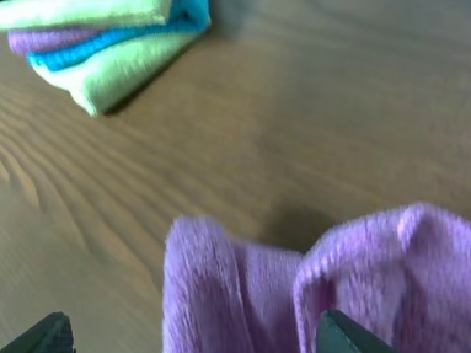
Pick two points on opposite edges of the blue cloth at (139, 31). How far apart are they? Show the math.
True size ≈ 14.3 cm
Edge pixels: (51, 71), (207, 2)
Size in the image = √((207 - 51)² + (71 - 2)²) = 171 px
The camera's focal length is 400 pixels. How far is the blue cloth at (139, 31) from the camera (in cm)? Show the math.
Depth = focal length × true size / size in the image = 400 × 14.3 / 171 = 33.5 cm
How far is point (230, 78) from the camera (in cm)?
28.3
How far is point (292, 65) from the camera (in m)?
0.26
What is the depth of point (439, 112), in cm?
19.7
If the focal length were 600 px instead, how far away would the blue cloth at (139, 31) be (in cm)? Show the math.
Depth = focal length × true size / size in the image = 600 × 14.3 / 171 = 50.2 cm
